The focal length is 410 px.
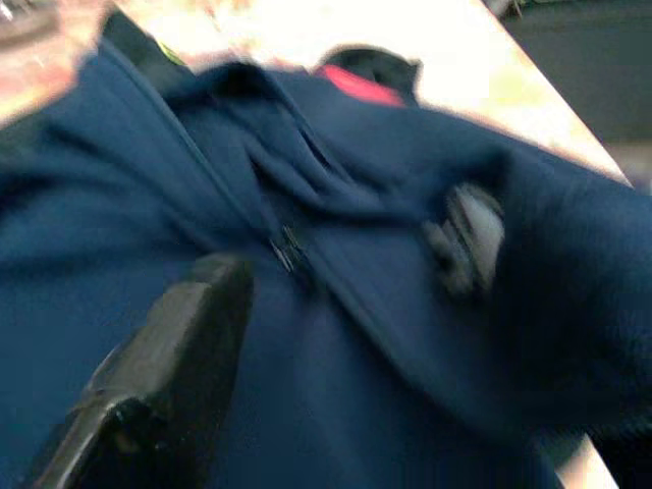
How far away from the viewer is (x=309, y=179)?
0.126m

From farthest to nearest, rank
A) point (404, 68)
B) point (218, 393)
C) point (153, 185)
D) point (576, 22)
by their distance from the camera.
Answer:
point (576, 22)
point (404, 68)
point (153, 185)
point (218, 393)

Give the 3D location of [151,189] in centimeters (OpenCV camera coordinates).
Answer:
(-4.9, -1.3, 11.7)

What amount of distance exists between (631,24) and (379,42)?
89.6cm

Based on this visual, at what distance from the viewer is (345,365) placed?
0.106m

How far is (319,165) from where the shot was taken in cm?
12.7

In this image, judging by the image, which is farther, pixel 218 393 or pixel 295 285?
pixel 295 285

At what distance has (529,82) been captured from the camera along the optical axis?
0.300m

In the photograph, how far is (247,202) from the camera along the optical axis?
0.122m

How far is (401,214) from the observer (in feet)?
0.409

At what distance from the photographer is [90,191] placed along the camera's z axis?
4.71 inches

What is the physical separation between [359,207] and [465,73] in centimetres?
24.9

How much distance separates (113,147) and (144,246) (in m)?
0.029

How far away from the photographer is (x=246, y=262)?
0.092 metres

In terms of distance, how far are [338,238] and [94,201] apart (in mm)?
72

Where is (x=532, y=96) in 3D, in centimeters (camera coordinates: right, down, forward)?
(14.9, -9.8, 28.6)

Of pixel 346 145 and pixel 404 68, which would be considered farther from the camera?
pixel 404 68

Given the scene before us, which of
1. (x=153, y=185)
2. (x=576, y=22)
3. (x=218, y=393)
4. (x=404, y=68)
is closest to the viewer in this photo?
(x=218, y=393)

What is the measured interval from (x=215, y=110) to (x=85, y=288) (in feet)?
0.221

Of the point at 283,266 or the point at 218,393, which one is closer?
the point at 218,393

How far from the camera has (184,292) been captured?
70 millimetres

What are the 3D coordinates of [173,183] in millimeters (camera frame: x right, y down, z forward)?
(-42, -15, 116)
